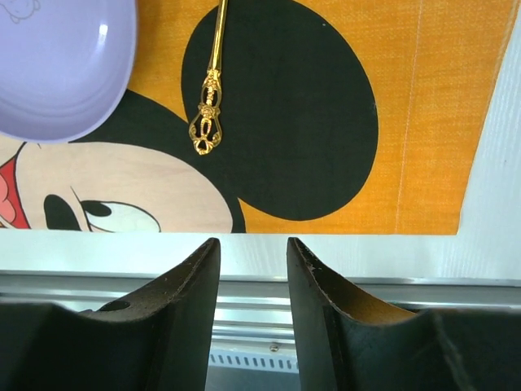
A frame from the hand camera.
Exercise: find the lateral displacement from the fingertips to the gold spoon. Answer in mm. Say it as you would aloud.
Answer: Thirty-eight millimetres to the left
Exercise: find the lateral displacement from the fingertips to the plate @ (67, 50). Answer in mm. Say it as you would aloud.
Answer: One hundred thirty-one millimetres to the left
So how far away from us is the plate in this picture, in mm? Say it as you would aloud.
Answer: Two hundred twenty-one millimetres
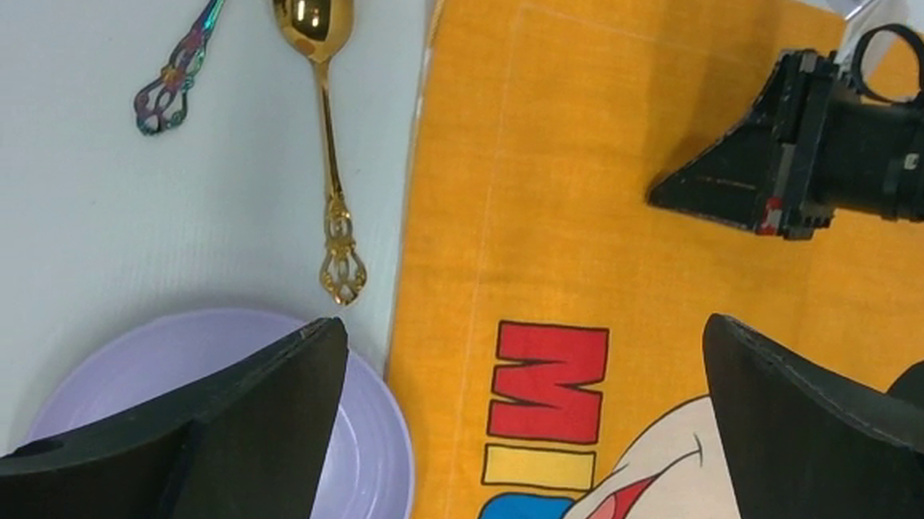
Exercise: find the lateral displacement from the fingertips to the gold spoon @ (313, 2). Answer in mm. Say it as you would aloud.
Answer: One hundred eleven millimetres to the left
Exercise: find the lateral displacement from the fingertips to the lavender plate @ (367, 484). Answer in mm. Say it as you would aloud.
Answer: Ninety-two millimetres to the left
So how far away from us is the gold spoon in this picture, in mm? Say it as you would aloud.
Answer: Three hundred twenty-four millimetres
